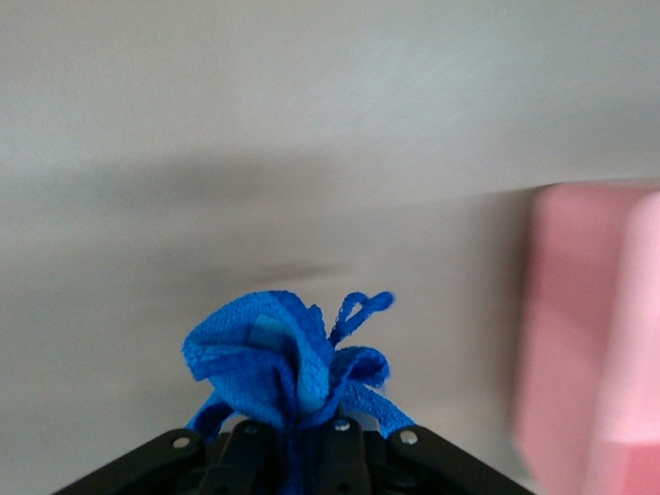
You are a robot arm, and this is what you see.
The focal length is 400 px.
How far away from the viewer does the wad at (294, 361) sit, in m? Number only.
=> 0.125
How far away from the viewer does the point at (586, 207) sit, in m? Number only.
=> 0.213
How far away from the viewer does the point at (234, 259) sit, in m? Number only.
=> 0.251
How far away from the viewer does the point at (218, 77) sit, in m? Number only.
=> 0.222
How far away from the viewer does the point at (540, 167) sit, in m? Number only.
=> 0.243
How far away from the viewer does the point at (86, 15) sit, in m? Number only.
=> 0.210
